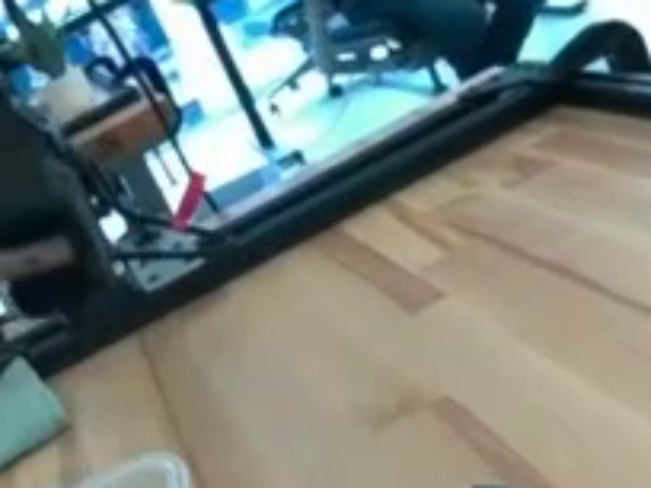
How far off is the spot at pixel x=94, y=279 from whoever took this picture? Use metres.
0.372 metres
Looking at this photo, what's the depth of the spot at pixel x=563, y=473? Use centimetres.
40.4 centimetres
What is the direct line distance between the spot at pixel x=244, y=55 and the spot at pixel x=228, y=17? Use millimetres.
148 millimetres
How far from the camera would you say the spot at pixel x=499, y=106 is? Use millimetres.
828 millimetres
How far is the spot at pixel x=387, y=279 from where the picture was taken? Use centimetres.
64.6 centimetres
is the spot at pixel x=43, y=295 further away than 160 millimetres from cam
Yes
